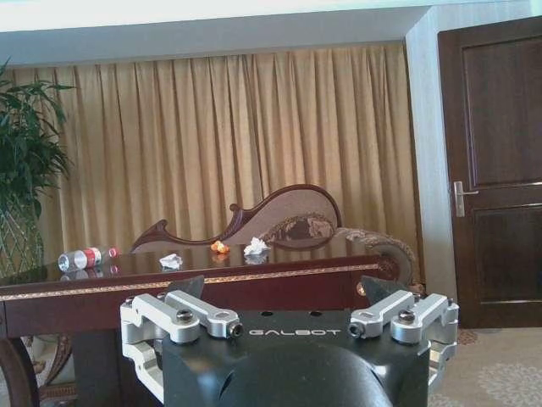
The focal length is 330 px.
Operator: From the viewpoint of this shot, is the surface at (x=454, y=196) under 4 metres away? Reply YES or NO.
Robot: YES.
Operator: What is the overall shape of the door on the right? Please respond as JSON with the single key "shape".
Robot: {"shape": "rectangular"}
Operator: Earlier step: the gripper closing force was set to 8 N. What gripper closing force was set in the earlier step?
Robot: 8 N
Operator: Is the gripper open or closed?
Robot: The gripper is open.
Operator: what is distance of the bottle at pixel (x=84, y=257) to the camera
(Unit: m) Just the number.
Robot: 1.10
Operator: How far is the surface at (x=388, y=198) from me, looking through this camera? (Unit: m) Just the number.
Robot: 3.21
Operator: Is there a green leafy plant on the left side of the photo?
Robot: Yes, a green leafy plant stands on the left side.
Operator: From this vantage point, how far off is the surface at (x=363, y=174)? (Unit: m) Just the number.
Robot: 3.19
